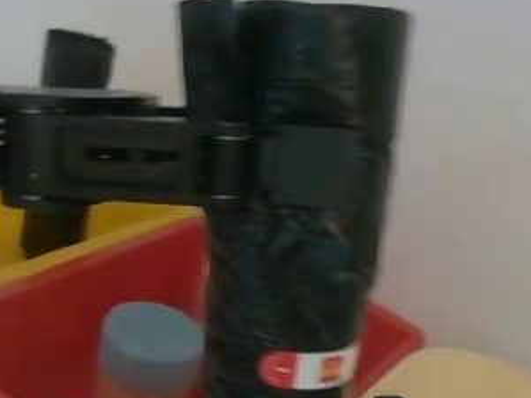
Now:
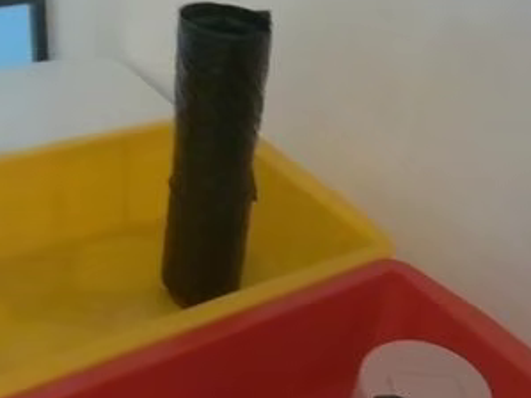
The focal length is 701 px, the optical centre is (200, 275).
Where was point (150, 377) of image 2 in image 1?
[62, 287]
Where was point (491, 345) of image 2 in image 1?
hidden
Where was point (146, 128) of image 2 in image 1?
out of view
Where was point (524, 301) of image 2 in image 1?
hidden
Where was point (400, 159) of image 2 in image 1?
hidden
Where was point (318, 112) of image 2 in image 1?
hidden
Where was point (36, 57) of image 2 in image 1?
out of view
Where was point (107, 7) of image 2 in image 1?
out of view
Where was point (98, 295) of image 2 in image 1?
out of view
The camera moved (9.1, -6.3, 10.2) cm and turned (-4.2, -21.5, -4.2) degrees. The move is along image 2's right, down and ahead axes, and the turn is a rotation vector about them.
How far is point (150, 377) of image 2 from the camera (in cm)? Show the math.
In image 1: (62, 287)
Lens distortion: small
Corrected for the turn = (62, 287) rotated by (4.2, 21.5, 4.2) degrees = (329, 235)
Disparity in x = 329 − 150 = 179 px
Pixels from centre = 329 − 200 = 129 px
Depth = (focal length × move right − pixels from centre × move ahead) ÷ disparity = (701 × 9.1 − 129 × 10.2) ÷ 179 = (6379.1 − 1315.8) ÷ 179 = 5063.3 ÷ 179 = 28.3 cm
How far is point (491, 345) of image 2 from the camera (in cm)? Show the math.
In image 1: hidden, so can't triangulate
Depth ≈ 30.4 cm
